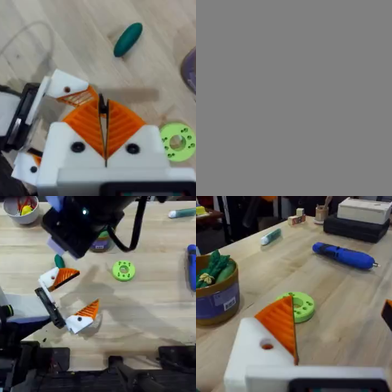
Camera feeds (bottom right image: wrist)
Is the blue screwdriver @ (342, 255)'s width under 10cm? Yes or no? yes
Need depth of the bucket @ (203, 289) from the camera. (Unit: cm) about 33.8cm
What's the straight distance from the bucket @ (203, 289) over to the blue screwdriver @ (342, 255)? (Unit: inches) about 16.4in
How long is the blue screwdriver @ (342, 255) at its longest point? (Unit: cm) about 21.2cm
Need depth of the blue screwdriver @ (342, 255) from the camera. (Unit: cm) about 60.0cm
